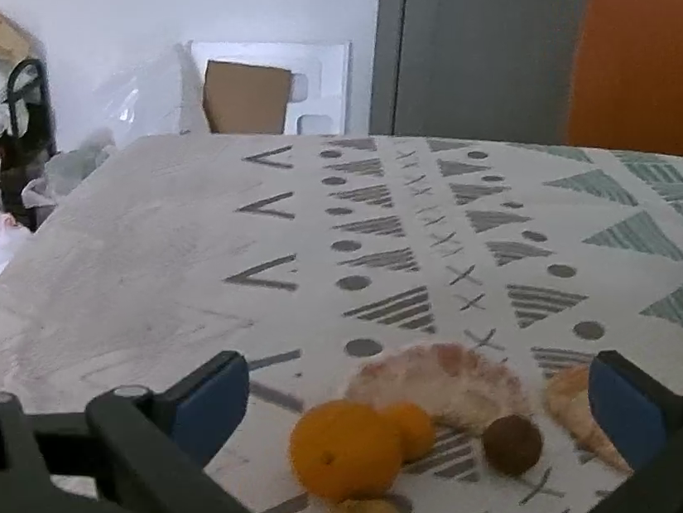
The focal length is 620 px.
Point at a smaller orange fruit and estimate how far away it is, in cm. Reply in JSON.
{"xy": [414, 428], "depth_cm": 24.1}
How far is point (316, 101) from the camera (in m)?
1.716
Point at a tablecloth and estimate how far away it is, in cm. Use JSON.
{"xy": [164, 273], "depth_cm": 33.9}
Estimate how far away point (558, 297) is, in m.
0.352
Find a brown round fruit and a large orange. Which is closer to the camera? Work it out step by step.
Brown round fruit: at (512, 446), depth: about 23.7 cm
Large orange: at (345, 449), depth: about 20.8 cm
Depths: 20.8 < 23.7
Closer to the camera: large orange
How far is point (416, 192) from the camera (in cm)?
46.0
